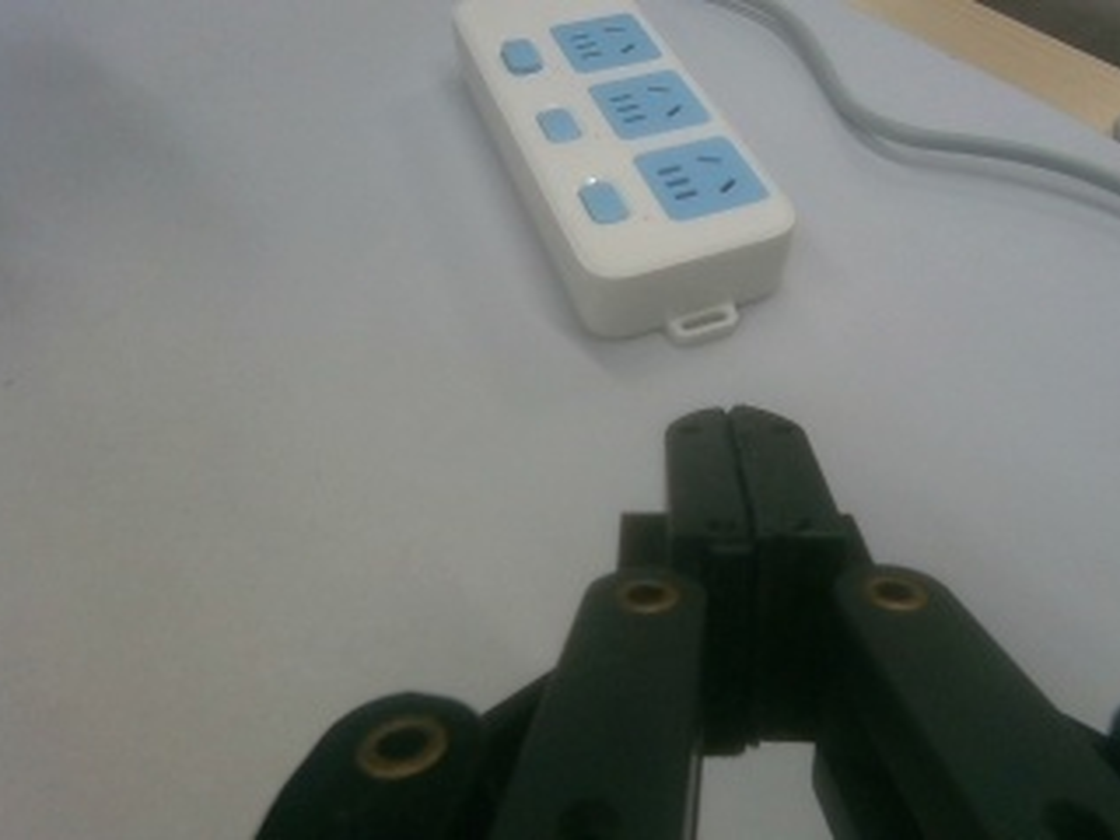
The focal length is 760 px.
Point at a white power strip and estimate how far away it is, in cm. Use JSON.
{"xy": [663, 215], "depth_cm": 23.2}
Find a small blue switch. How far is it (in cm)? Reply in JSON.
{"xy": [519, 54], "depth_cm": 27.7}
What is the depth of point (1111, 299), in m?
0.264
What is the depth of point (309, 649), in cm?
18.3
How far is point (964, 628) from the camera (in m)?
0.067
